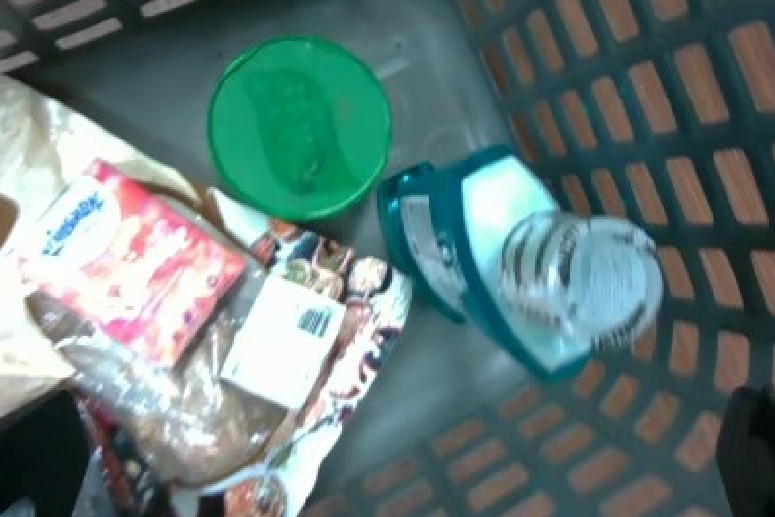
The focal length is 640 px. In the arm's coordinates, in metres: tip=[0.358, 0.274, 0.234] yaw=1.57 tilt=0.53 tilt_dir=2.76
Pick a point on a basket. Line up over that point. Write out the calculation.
Basket: at (731, 51)
Spot straight below the gripper: (311, 288)
Offset right in the image ≈ 0.108 m
Offset up in the image ≈ 0.079 m
Image right, in the arm's axes = (cos(yaw), sin(yaw)) = (cos(1.57), sin(1.57)) = (0.001, 1.000)
Image up, in the arm's axes = (-sin(yaw), cos(yaw)) = (-1.000, 0.001)
Move = offset right * image right + offset up * image up = 0.108 * (0.001, 1.000) + 0.079 * (-1.000, 0.001) = (-0.079, 0.108) m
New position = tip + move = (0.358, 0.274) + (-0.079, 0.108) = (0.279, 0.382) m
Length of the move = sqrt((-0.079)^2 + 0.108^2) = 0.134 m
Lined up already (within 0.02 m)? 0.134 >= 0.02, so no
